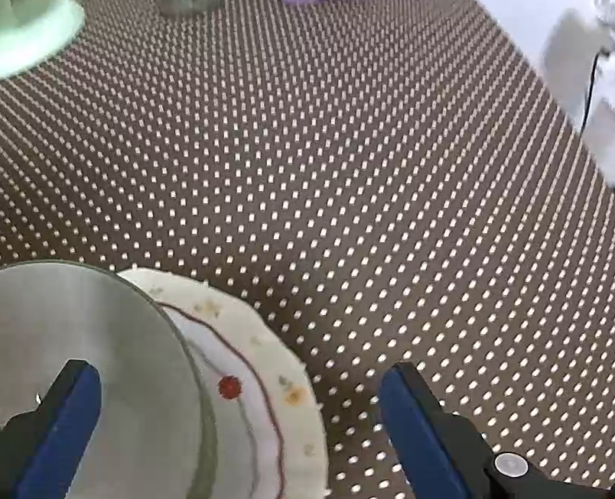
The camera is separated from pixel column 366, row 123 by 0.386 m.
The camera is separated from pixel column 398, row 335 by 0.288 m.
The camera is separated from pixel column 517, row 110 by 0.413 m.
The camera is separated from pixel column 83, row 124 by 0.373 m.
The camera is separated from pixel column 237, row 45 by 0.439 m.
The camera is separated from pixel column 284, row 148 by 0.365 m.
